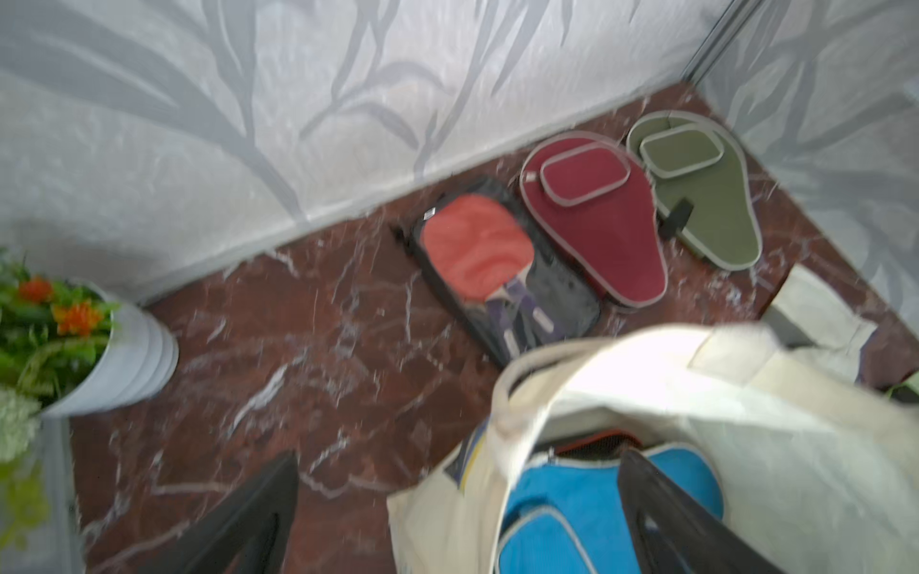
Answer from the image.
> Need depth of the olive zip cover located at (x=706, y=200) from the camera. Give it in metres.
Roughly 0.525 metres from the viewpoint.
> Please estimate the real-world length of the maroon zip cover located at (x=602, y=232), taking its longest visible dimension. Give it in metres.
Around 0.276 metres long.
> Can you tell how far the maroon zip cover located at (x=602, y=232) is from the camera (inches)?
It's about 18.7 inches away.
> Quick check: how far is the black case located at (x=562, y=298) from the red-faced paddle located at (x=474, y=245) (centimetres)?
14.3 centimetres
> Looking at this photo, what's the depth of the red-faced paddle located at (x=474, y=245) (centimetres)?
Depth: 47.4 centimetres.
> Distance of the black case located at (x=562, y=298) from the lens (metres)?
Maybe 0.449 metres.
